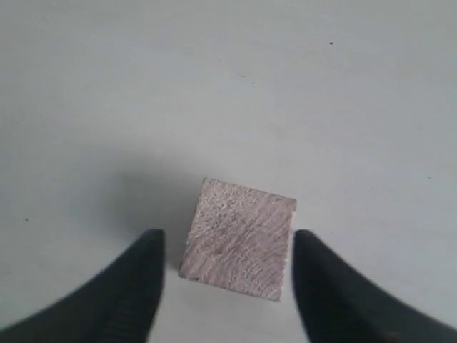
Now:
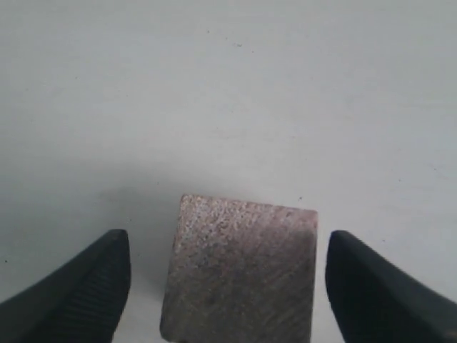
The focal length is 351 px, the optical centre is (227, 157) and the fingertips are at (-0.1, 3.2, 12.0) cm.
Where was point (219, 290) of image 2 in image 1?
[225, 245]
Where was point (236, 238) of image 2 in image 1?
[240, 211]
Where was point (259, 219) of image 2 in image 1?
[257, 200]
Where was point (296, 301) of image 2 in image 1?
[277, 256]
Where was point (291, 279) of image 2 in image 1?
[275, 242]
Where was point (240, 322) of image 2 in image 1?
[238, 267]
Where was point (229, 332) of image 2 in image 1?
[229, 274]
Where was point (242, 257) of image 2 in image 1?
[243, 225]
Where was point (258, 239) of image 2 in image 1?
[256, 214]
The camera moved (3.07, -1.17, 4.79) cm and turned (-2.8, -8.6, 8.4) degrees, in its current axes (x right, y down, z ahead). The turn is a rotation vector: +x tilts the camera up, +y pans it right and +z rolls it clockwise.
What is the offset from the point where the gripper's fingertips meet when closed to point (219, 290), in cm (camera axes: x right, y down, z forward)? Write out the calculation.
Match in image 1: (225, 245)
Lens distortion: small
With the camera's turn undone = (225, 245) rotated by (2.8, 8.6, -8.4) degrees = (289, 224)
Shift in x = 289 − 219 = 70 px
Pixels from centre = 289 − 227 = 62 px
Depth = (focal length × move right − pixels from centre × move ahead) ÷ shift = (351 × 3.07 − 62 × 4.79) ÷ 70 = (1077.57 − 296.98) ÷ 70 = 780.59 ÷ 70 = 11.2 cm
Right of the camera = (x − centre x) × depth ÷ focal length = (219 − 227) × 11.2 ÷ 351 = -0.3 cm
Down from the camera = (y − centre y) × depth ÷ focal length = (290 − 157) × 11.2 ÷ 351 = 4.2 cm
Offset = (right, down, depth) − fingertips = (-0.3, 4.2, 11.2) − (-0.1, 3.2, 12.0) = (-0.2, 1.0, -0.8) cm
Between the fingers? yes
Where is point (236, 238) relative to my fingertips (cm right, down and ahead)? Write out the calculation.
Match in image 1: (240, 211)
Lens distortion: small
With the camera's turn undone = (240, 211) rotated by (2.8, 8.6, -8.4) degrees = (300, 188)
Shift in x = 300 − 236 = 64 px
Pixels from centre = 300 − 227 = 73 px
Depth = (focal length × move right − pixels from centre × move ahead) ÷ shift = (351 × 3.07 − 73 × 4.79) ÷ 64 = (1077.57 − 349.67) ÷ 64 = 727.9 ÷ 64 = 11.4 cm
Right of the camera = (x − centre x) × depth ÷ focal length = (236 − 227) × 11.4 ÷ 351 = 0.3 cm
Down from the camera = (y − centre y) × depth ÷ focal length = (238 − 157) × 11.4 ÷ 351 = 2.6 cm
Offset = (right, down, depth) − fingertips = (0.3, 2.6, 11.4) − (-0.1, 3.2, 12.0) = (0.4, -0.6, -0.6) cm
Between the fingers? yes
